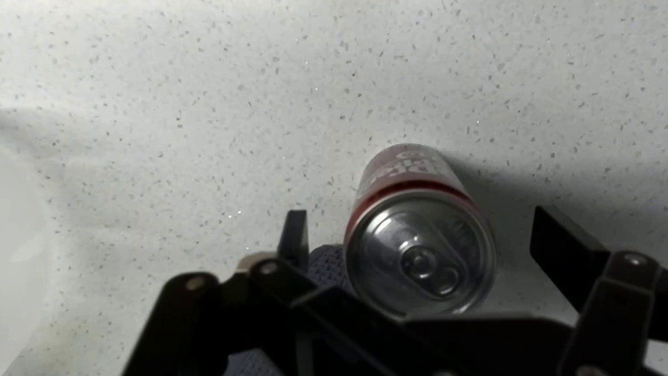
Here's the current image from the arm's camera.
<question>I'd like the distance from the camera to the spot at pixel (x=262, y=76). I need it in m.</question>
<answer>0.257 m</answer>
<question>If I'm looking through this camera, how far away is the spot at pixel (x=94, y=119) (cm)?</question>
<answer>27.4 cm</answer>
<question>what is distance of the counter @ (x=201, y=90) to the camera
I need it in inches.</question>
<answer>10.4 in</answer>
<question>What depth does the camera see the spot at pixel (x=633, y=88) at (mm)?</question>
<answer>235 mm</answer>
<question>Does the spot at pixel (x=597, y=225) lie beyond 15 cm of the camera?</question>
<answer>yes</answer>
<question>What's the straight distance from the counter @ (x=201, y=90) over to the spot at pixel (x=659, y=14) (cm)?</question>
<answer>26.6 cm</answer>
